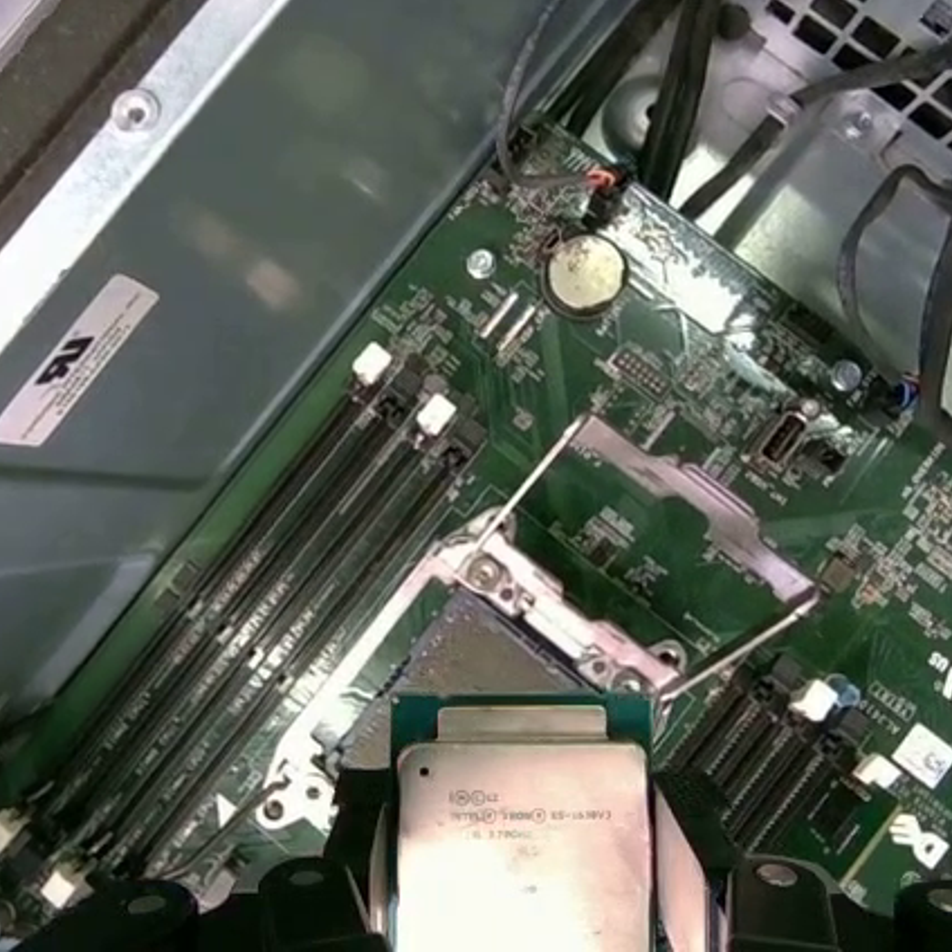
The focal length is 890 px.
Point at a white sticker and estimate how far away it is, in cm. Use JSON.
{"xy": [124, 301], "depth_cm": 12.7}
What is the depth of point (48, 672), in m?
0.231
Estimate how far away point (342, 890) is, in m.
0.104
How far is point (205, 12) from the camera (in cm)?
9.2
